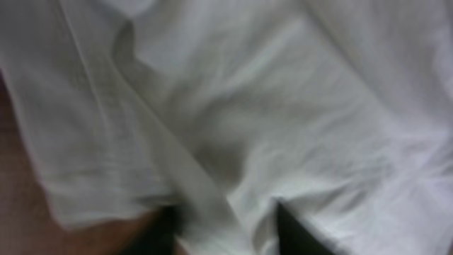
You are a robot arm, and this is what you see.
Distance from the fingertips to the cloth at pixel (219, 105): 1.7 inches.
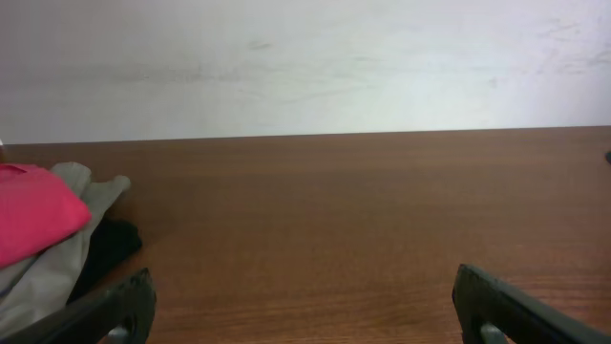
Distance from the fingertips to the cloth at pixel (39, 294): 10.4 inches.
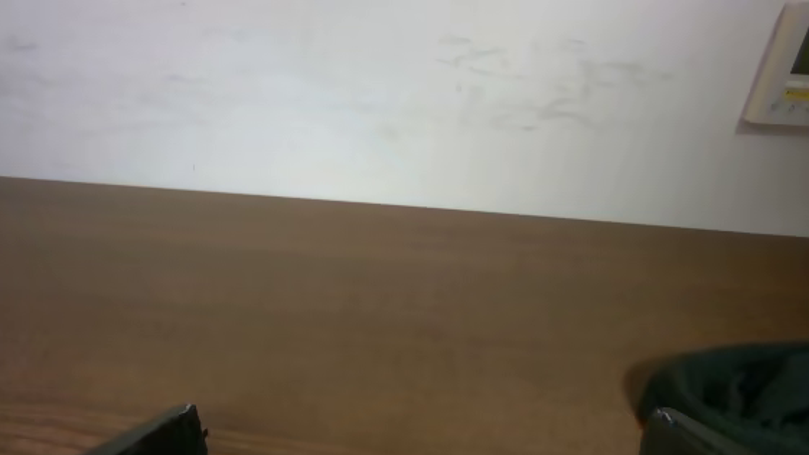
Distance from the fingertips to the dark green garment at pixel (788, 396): 12.1 inches.
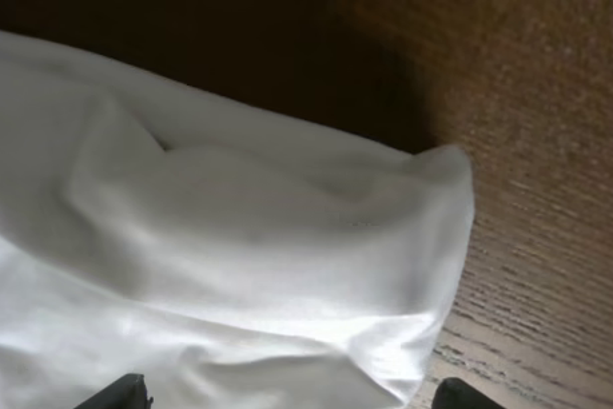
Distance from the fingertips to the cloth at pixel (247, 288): 1.3 inches.
